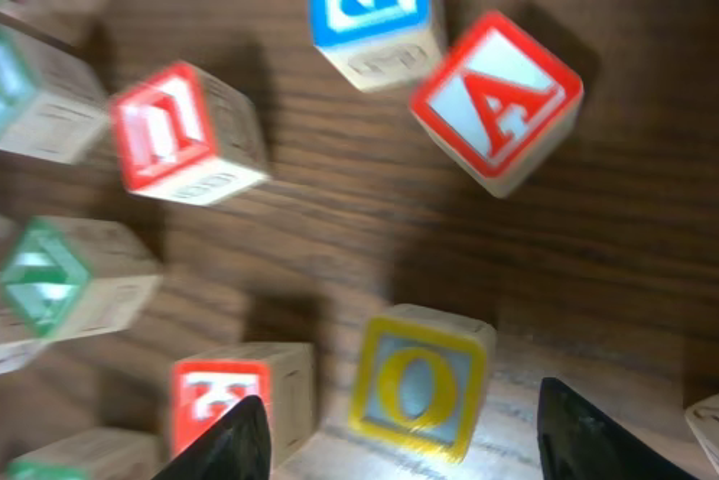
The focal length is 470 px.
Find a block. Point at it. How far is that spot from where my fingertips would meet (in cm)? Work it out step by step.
Where the fingertips would meet: at (388, 430), depth ≈ 9.5 cm
Block: at (495, 106), depth ≈ 10.6 cm
Ahead = object depth − fingertip depth = 10.6 − 9.5 = 1.1 cm
Right of the fingertips ≈ 2.4 cm
Down from the fingertips ≈ -6.9 cm
Distance = √(ahead² + right² + down²) = √(1.1² + 2.4² + (-6.9)²) = 7.4 cm
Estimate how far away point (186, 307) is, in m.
0.164
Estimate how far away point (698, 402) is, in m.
0.119
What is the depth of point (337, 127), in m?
0.149
